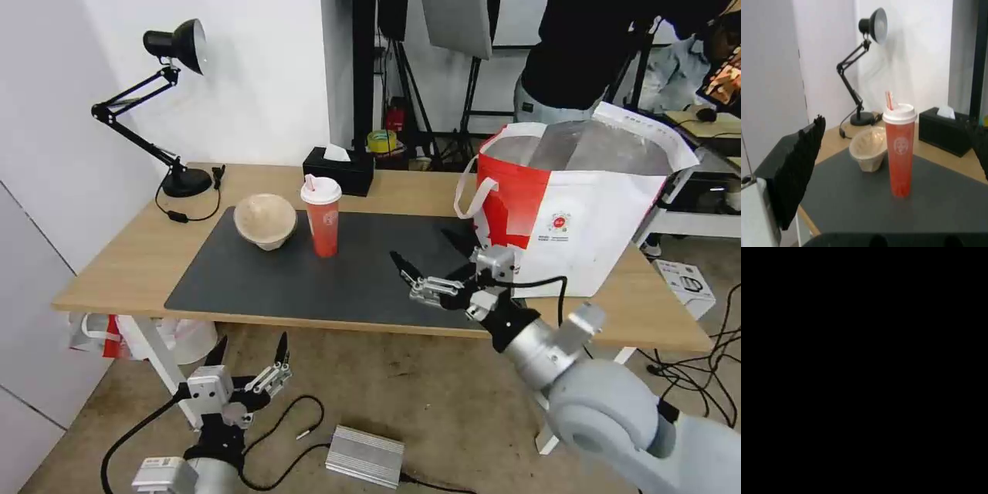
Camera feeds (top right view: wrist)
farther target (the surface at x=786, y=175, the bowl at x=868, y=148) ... bowl at x=868, y=148
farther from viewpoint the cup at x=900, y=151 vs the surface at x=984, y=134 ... cup at x=900, y=151
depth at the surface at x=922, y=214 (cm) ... 40.6
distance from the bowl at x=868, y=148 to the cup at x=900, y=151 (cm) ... 24.2
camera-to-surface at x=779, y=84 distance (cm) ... 113.6
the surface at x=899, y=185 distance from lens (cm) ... 44.8
